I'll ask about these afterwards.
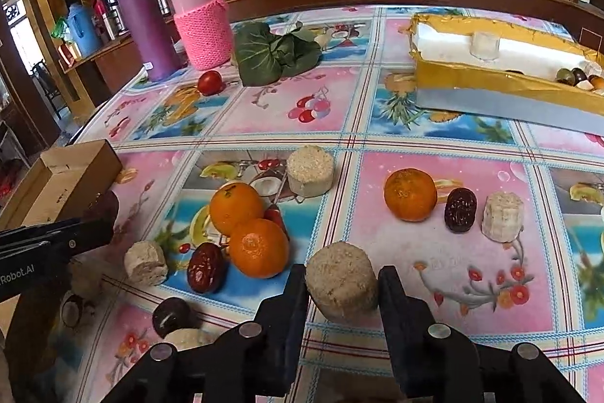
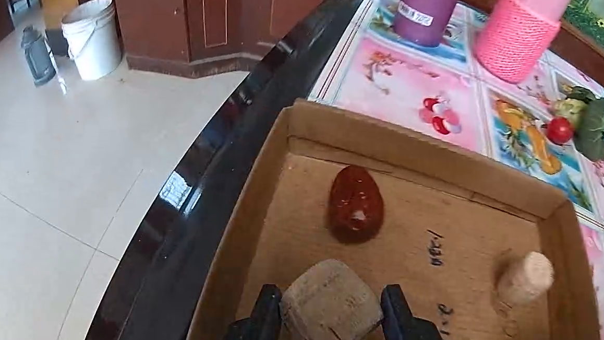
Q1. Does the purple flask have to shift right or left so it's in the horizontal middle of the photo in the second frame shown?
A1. Left.

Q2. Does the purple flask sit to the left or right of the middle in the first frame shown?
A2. Left.

